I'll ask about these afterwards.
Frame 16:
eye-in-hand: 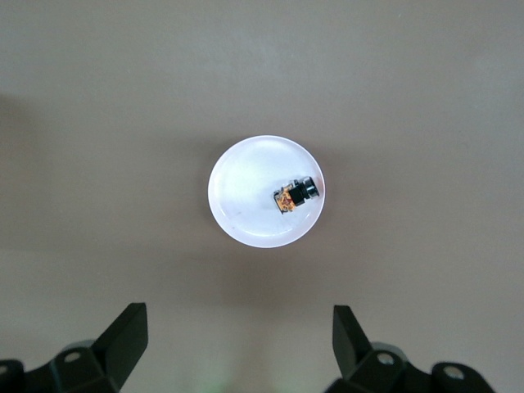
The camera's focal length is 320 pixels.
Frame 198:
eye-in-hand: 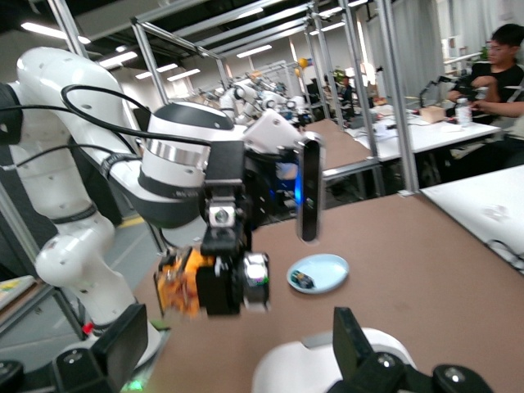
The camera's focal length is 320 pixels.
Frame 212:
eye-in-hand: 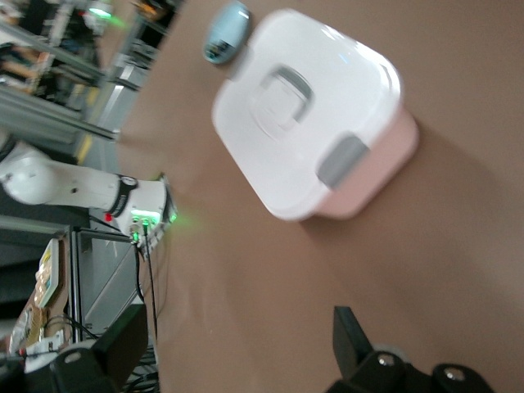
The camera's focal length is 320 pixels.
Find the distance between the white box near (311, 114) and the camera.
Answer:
17.1 inches
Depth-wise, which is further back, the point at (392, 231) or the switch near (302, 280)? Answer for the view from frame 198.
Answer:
the point at (392, 231)
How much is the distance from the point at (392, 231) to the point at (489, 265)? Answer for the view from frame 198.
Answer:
13.0 inches
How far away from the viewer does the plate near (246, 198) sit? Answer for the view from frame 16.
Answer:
20.2 inches
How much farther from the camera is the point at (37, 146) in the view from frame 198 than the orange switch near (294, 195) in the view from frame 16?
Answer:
5.3 inches
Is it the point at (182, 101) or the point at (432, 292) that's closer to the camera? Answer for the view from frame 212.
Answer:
the point at (432, 292)
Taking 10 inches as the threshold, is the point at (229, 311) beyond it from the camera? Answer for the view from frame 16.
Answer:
yes
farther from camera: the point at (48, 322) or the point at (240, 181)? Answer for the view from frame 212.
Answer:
the point at (48, 322)
